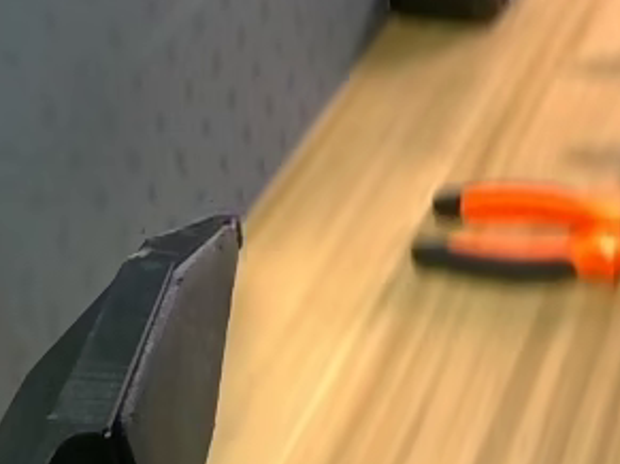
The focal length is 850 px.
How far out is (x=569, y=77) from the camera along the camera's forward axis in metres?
0.48

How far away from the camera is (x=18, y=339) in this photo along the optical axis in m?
0.37

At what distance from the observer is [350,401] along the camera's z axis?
1.242 ft

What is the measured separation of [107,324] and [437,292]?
1.049 feet

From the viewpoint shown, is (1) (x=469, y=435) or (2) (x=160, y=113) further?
(2) (x=160, y=113)

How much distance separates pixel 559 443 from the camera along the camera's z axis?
0.33m

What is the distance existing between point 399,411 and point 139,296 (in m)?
0.28

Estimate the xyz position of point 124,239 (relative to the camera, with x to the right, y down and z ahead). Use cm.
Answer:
(-8.6, 0.3, 40.6)

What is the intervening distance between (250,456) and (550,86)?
0.27m

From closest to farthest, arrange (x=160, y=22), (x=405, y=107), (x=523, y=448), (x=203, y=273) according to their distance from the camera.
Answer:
1. (x=203, y=273)
2. (x=523, y=448)
3. (x=160, y=22)
4. (x=405, y=107)

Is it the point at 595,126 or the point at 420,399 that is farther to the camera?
the point at 595,126

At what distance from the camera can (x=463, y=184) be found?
0.45 meters

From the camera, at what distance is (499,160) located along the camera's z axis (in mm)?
453

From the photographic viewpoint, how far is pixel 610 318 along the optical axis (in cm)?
36.5

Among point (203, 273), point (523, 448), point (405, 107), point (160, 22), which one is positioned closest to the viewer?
point (203, 273)

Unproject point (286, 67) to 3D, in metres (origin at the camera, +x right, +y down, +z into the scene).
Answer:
(-0.013, -0.096, 0.486)

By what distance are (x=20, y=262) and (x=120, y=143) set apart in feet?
0.23

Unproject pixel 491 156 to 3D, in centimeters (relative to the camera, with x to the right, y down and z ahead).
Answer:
(10.0, -4.3, 45.7)

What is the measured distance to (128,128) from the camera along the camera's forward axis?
39.6 centimetres

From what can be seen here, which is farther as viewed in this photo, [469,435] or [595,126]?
[595,126]

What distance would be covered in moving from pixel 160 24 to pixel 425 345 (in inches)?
7.62

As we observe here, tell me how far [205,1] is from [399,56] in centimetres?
16.6

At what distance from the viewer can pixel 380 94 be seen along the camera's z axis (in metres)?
0.52
